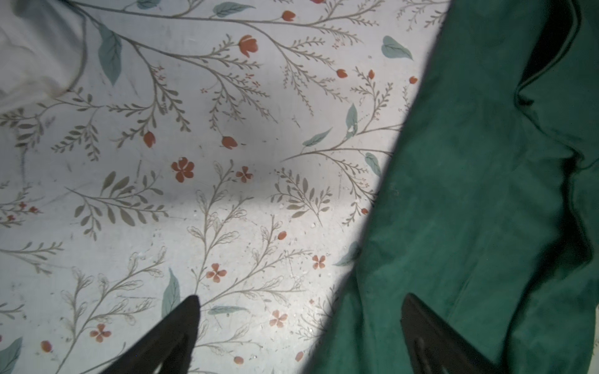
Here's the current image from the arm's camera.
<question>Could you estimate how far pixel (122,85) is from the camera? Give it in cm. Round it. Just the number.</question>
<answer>15</answer>
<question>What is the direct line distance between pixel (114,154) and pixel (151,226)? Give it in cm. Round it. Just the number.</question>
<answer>6</answer>
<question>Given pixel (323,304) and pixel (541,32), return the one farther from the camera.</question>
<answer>pixel (541,32)</answer>
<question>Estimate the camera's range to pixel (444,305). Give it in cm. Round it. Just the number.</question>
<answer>20</answer>
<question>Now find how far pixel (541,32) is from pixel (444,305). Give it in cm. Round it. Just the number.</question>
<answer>27</answer>
